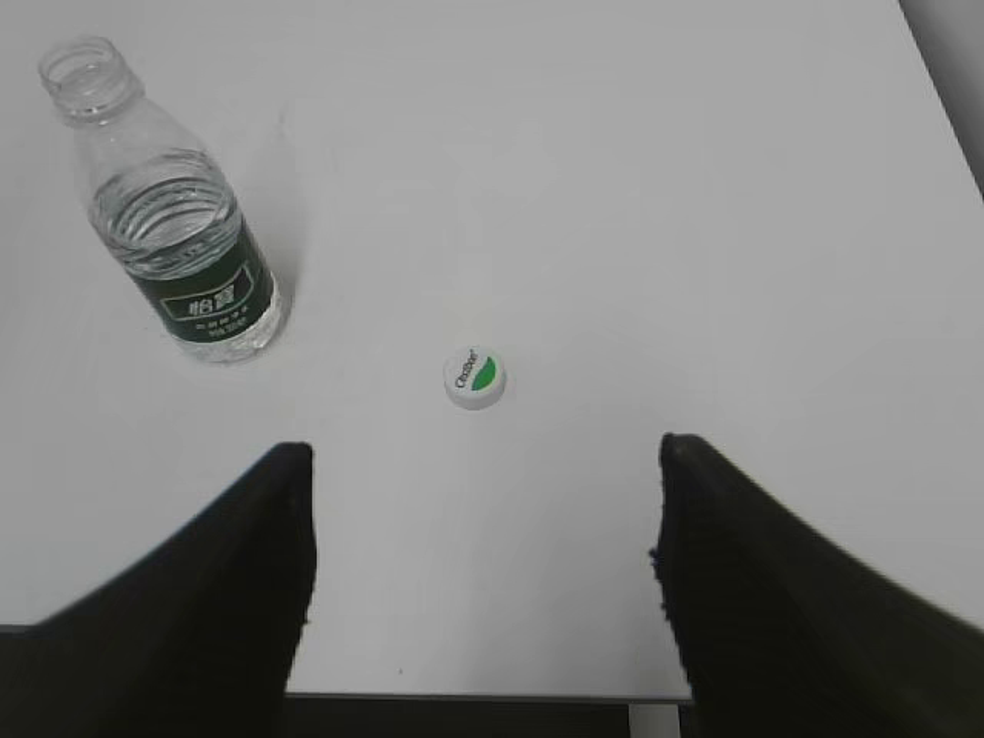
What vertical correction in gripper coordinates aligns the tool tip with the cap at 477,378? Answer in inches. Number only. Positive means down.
3.8
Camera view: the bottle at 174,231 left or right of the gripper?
left
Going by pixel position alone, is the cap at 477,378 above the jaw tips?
yes
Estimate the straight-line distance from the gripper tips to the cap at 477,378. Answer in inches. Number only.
9.8
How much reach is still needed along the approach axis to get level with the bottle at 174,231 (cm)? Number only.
21.4
